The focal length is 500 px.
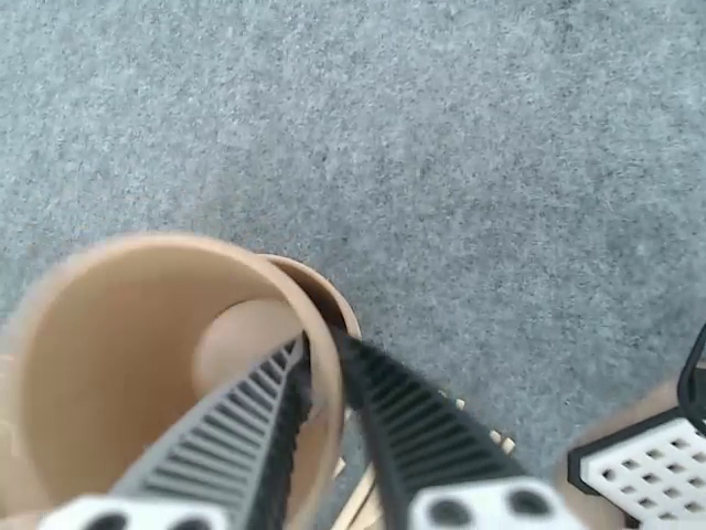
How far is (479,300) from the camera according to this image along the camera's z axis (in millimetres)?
261

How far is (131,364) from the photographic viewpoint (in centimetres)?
15.6

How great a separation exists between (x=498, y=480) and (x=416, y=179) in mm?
228

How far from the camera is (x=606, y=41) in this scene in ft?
0.94

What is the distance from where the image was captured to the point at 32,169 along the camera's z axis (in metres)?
0.35

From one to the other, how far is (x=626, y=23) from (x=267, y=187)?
0.757ft

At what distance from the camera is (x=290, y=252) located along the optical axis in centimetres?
29.3

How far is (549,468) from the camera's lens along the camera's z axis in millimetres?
232

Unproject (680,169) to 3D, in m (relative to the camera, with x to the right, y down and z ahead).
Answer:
(0.171, -0.050, 0.259)

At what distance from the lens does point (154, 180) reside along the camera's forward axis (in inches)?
12.90

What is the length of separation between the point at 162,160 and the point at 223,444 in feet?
0.93

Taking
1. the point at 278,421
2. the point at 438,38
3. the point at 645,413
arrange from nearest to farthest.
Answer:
the point at 278,421, the point at 645,413, the point at 438,38

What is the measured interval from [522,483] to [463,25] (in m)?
0.30

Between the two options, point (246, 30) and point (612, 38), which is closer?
point (612, 38)

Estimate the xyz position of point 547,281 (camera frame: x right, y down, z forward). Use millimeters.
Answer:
(101, 7, 257)

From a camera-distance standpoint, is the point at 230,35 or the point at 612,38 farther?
the point at 230,35

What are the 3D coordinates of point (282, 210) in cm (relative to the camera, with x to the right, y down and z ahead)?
(-4.1, -3.4, 30.1)

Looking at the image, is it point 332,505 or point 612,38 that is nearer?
point 332,505

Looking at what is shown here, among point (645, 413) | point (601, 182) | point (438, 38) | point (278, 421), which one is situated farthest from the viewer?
point (438, 38)

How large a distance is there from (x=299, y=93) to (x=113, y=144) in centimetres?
13.5

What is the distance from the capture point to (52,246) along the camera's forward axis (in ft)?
1.08

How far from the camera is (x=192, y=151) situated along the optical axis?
1.075ft
